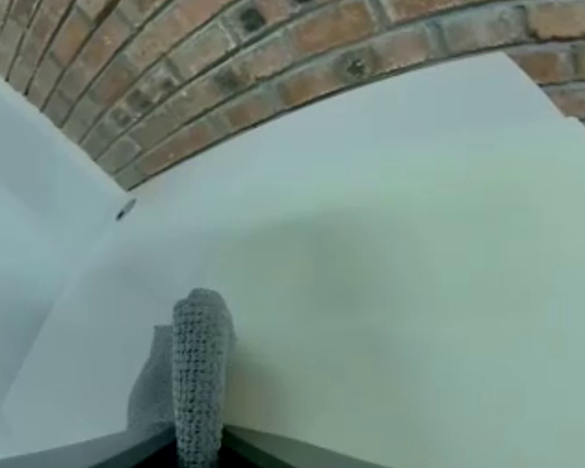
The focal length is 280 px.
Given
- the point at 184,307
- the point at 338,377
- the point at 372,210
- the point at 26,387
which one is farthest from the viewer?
the point at 26,387

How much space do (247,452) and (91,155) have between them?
752mm

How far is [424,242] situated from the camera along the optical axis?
0.21m

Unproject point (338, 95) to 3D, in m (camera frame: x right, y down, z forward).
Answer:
(0.076, -0.207, 0.429)

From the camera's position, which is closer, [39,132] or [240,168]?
[240,168]

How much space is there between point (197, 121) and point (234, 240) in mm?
303

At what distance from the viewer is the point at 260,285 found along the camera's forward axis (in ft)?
0.82

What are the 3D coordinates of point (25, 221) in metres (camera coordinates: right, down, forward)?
(-0.567, -0.056, 0.433)

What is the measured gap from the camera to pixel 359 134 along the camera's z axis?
1.120 feet

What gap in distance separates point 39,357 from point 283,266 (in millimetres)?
498

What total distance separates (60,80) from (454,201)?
26.96 inches

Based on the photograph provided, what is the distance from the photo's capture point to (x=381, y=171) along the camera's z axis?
285 mm

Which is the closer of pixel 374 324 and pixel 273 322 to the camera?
pixel 374 324

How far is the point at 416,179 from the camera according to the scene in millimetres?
260

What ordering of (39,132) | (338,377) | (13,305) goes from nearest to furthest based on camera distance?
(338,377)
(13,305)
(39,132)

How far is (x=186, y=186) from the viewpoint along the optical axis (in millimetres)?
477

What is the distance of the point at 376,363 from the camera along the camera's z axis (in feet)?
0.54

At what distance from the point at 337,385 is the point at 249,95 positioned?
0.44 metres

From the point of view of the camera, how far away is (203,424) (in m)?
0.07

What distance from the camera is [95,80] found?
43.4cm

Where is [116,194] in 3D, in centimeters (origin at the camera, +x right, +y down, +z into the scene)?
(-45.4, -12.4, 64.6)

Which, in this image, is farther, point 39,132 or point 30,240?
point 39,132

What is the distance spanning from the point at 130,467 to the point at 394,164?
303mm
